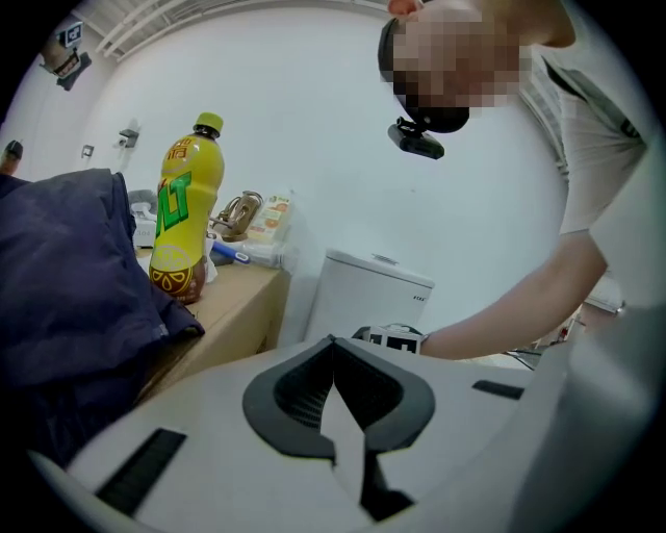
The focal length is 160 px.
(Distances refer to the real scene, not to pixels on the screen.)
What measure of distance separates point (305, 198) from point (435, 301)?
730 millimetres

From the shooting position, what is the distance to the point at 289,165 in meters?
0.540

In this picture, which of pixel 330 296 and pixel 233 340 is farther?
pixel 330 296

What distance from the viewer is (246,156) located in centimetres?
52.1

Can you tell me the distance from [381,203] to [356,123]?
36.9 centimetres

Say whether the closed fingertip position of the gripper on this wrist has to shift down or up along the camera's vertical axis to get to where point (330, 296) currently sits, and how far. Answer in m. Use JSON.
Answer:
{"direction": "down", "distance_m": 0.031}

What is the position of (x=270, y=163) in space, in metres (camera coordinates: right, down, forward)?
(-0.250, -0.399, 0.534)

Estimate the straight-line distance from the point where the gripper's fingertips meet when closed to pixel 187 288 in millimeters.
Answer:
154

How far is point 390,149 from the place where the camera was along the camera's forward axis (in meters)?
0.547

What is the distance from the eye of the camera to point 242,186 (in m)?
0.541

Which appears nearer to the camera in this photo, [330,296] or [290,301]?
[330,296]

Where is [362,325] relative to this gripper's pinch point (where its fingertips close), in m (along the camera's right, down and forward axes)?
(0.077, 0.124, 0.328)

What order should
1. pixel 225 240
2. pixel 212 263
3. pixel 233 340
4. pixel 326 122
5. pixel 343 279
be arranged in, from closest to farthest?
1. pixel 233 340
2. pixel 212 263
3. pixel 225 240
4. pixel 343 279
5. pixel 326 122

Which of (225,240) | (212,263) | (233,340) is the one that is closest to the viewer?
(233,340)

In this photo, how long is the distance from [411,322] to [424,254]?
317 mm

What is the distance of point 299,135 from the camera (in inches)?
20.55

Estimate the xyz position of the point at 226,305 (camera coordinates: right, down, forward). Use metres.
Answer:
(-0.118, 0.045, 0.151)

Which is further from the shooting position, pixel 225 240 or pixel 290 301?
pixel 290 301

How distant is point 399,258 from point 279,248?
478mm

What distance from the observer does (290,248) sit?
0.350 m

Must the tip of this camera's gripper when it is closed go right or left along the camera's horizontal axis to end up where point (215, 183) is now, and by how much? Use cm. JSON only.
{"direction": "left", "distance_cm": 12.5}

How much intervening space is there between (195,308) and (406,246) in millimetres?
664

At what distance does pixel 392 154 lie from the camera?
55.0 centimetres

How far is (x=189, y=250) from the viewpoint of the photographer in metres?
0.118

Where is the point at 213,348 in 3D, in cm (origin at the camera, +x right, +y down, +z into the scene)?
(-9.9, 6.9, 10.2)

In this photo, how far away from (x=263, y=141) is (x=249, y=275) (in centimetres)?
60.4

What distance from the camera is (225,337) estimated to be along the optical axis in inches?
4.78
